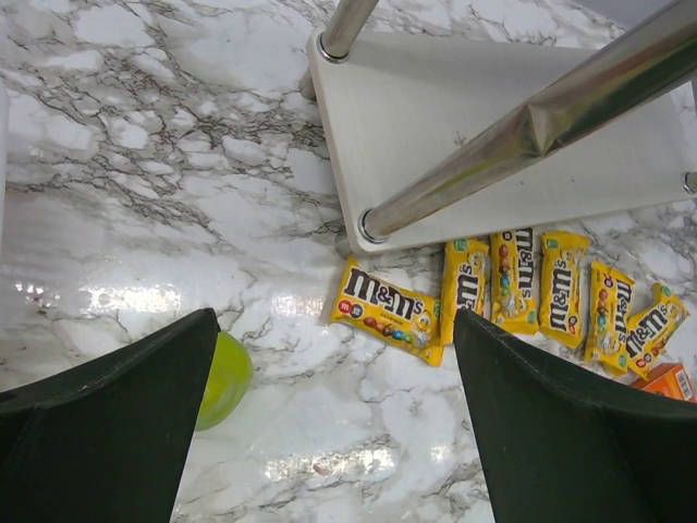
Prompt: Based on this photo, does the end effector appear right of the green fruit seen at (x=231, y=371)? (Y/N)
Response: Y.

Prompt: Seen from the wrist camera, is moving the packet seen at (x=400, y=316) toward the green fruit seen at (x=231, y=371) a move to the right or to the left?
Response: Left.

